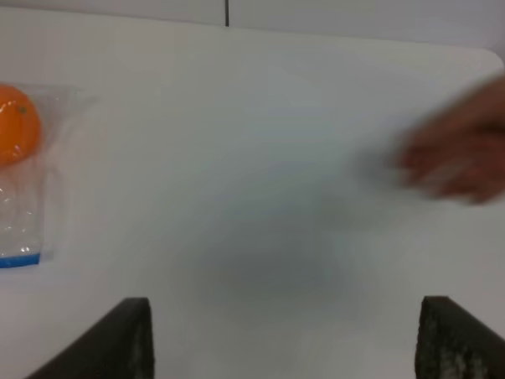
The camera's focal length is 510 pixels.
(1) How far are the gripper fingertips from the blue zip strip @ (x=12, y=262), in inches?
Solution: 15
